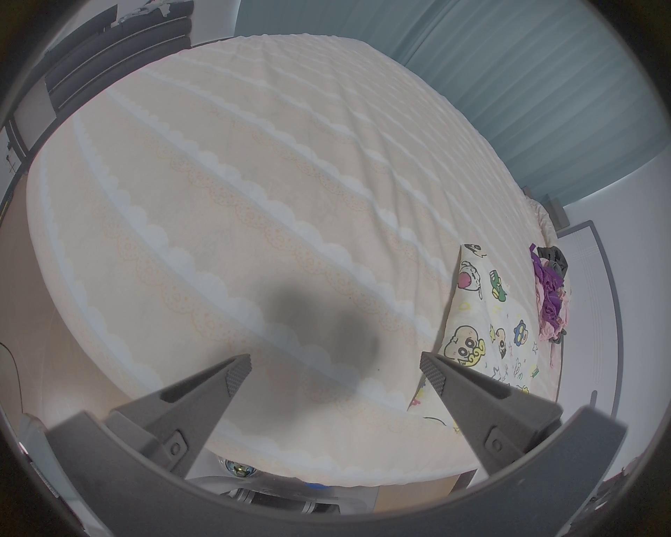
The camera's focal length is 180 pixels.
For this image, determine the depth of point x=316, y=320. In centimetres, please.
Answer:
12.7 cm.
For this image, determine the depth of point x=431, y=274. In centimetres, please.
Answer:
19.1 cm.
For this image, determine the depth of point x=272, y=432. In centimetres, please.
Answer:
9.4 cm.
For this image, determine the depth of point x=297, y=129. In centimetres, please.
Answer:
17.3 cm.
For this image, determine the depth of point x=335, y=272. In centimetres, please.
Answer:
14.4 cm.
For this image, determine the depth of point x=464, y=357. In centimetres, please.
Answer:
13.6 cm.
Tell me how far into the scene point x=461, y=160 sits, measured from the camera. In centimetres, please.
Answer:
35.5 cm.
